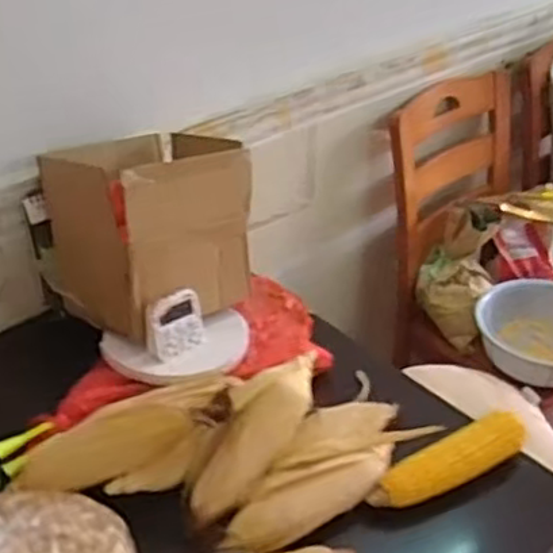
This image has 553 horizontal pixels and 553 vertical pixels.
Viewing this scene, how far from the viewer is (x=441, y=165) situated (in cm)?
167.6

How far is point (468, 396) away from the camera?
1.49 metres

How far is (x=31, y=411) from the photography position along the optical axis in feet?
3.92

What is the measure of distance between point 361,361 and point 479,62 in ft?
2.57

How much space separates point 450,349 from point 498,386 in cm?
19.2

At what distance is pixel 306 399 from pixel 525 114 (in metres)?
1.08

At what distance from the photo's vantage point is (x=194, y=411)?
3.063 ft

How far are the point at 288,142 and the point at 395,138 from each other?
216mm

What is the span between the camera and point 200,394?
1001 mm

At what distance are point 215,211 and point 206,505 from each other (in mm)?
383

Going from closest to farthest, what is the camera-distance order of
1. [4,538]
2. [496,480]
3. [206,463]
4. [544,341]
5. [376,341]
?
[4,538] < [206,463] < [496,480] < [544,341] < [376,341]

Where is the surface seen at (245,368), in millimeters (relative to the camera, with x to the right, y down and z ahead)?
(-39, 123, 1112)

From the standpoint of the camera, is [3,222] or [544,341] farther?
[544,341]

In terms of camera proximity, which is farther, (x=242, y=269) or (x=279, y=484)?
(x=242, y=269)

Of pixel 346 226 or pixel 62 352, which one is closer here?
pixel 62 352

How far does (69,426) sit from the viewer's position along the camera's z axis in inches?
40.43

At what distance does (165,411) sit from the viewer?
95.5 centimetres

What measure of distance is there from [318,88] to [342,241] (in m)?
0.32

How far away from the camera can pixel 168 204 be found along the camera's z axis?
1049 mm

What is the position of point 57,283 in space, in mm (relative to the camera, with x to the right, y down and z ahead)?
(-297, 10, 1174)

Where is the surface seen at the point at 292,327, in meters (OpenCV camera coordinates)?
(0.025, 0.074, 1.185)

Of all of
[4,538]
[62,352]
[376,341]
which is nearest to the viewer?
[4,538]

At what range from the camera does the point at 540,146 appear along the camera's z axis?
1872 millimetres
